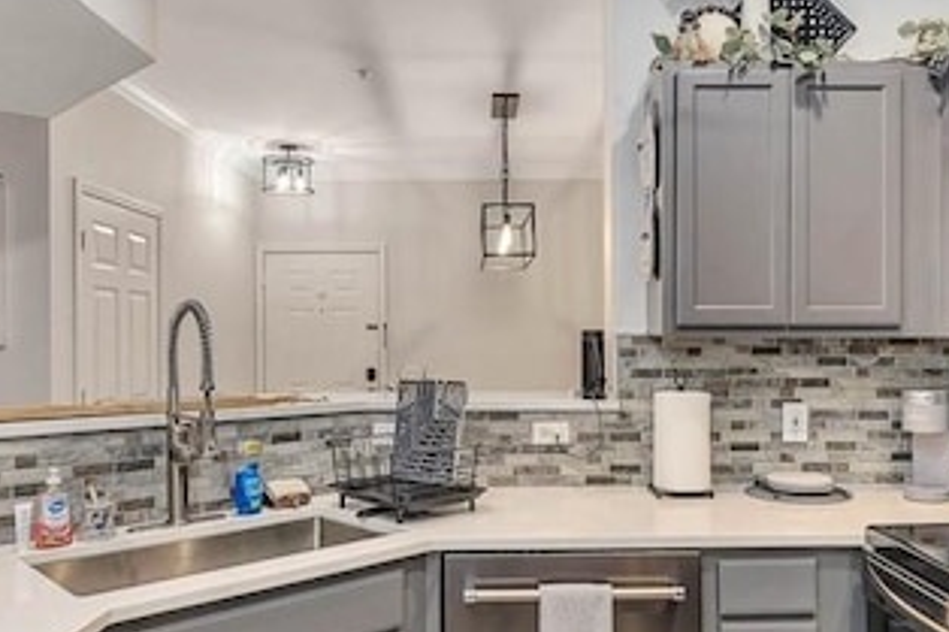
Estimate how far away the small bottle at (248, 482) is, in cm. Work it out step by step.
Edge pixels: (245, 440), (250, 515)
Real size ≈ 19.9 cm
Size in pixels = √((250 - 245)² + (515 - 440)²) = 75 px
Focal length ≈ 850 px
Depth = focal length × real size / size in pixels = 850 × 19.9 / 75 = 225.5 cm
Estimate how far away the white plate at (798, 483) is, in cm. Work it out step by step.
Edge pixels: (759, 483), (837, 483)
Real size ≈ 22.7 cm
Size in pixels = 837 - 759 = 78 px
Depth = focal length × real size / size in pixels = 850 × 22.7 / 78 = 247.4 cm
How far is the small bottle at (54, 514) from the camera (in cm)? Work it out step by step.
Edge pixels: (51, 468), (51, 548)
Real size ≈ 17.9 cm
Size in pixels = 548 - 468 = 80 px
Depth = focal length × real size / size in pixels = 850 × 17.9 / 80 = 190.2 cm
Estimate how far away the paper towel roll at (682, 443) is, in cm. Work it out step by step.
Edge pixels: (682, 390), (682, 496)
Real size ≈ 31.8 cm
Size in pixels = 496 - 390 = 106 px
Depth = focal length × real size / size in pixels = 850 × 31.8 / 106 = 255.0 cm
